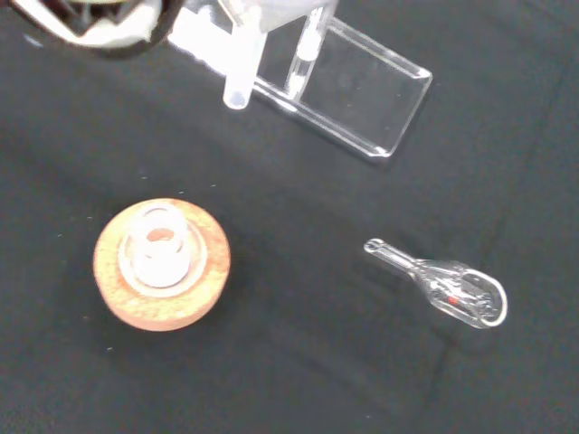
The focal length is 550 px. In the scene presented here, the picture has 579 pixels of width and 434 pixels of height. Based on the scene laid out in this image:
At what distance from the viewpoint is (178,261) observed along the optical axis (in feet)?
1.07

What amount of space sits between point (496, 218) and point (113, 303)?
0.958ft

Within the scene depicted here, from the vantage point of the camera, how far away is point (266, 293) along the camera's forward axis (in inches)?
14.71

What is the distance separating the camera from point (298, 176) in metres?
0.41

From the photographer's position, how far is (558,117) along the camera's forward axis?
49.3 centimetres

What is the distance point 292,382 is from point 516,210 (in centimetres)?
22.9

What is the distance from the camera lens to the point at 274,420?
0.34 m

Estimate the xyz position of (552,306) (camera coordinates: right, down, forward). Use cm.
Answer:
(19.6, 6.6, 42.0)

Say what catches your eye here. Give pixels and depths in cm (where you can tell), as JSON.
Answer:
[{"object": "base plate", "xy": [366, 91], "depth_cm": 45.6}, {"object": "scoop", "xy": [448, 287], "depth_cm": 39.6}, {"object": "cork ring", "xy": [163, 267]}, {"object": "stem", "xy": [236, 69]}]

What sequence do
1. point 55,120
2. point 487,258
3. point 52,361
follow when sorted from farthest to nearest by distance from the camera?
1. point 487,258
2. point 55,120
3. point 52,361

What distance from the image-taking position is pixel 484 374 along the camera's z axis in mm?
387

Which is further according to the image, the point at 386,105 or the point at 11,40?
the point at 386,105

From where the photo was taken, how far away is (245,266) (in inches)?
14.85

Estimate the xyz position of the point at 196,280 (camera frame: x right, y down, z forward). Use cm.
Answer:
(-5.9, 3.9, 34.1)

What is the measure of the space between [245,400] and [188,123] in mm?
200

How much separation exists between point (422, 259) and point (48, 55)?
1.018 feet

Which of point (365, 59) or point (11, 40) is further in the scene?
point (365, 59)

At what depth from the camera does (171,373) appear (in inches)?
13.44
